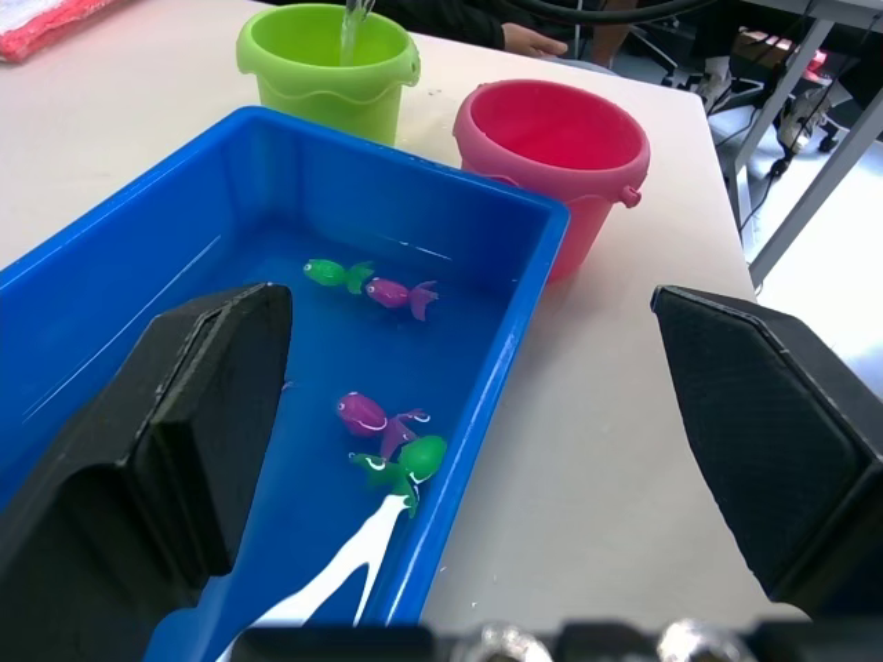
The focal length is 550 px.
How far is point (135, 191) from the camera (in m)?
0.25
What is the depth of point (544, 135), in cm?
38.7
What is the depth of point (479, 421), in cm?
19.3
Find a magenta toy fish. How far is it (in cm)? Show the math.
Position in the image: (388, 293)
Opposite edges: (369, 297), (433, 301)
Size in the image = √((433 - 369)² + (301 - 297)²) = 64 px
Real size ≈ 3.5 cm
Distance from the camera = focal length · real size / size in the image = 550 · 3.5 / 64 = 30.1 cm
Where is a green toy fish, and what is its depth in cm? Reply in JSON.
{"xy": [421, 455], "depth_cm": 24.0}
